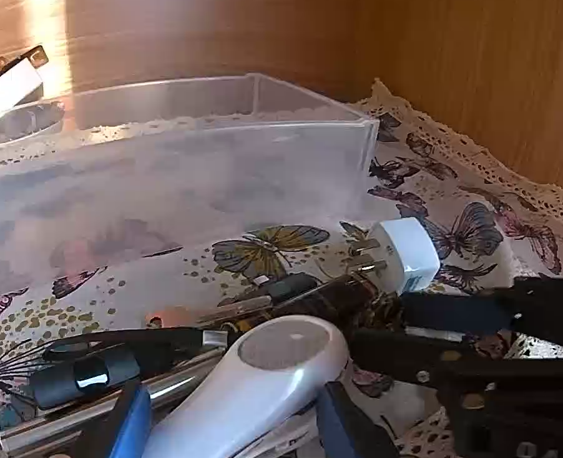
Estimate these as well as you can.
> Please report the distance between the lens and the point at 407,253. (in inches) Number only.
7.7
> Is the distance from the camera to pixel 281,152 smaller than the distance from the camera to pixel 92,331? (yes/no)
No.
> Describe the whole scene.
Various small items, including a smooth white device and several slim metal and black objects, lie in a pile on a lace-edged cloth printed with butterflies. An open transparent container sits behind them, with wooden surfaces in the background. Dark gripper parts reach in from the right and the bottom edge.
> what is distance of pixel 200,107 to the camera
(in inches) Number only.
13.4
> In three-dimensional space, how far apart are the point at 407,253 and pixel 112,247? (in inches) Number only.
6.2
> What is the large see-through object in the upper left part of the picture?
A clear plastic box
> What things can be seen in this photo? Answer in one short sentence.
A clear plastic box, a white plug, a white handheld device, some pens or slim tools, a butterfly-print cloth and black gripper parts are in view.
